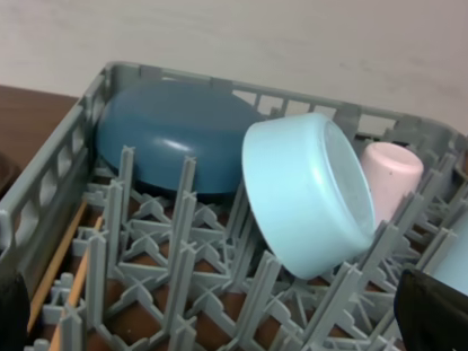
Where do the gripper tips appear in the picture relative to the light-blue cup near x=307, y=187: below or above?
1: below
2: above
1: below
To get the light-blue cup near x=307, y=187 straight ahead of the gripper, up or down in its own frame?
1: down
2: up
1: down
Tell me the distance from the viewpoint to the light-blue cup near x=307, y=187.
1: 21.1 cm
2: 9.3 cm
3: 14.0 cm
1: 21.1 cm
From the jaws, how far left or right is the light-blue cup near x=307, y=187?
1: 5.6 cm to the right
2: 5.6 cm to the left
1: 5.6 cm to the right
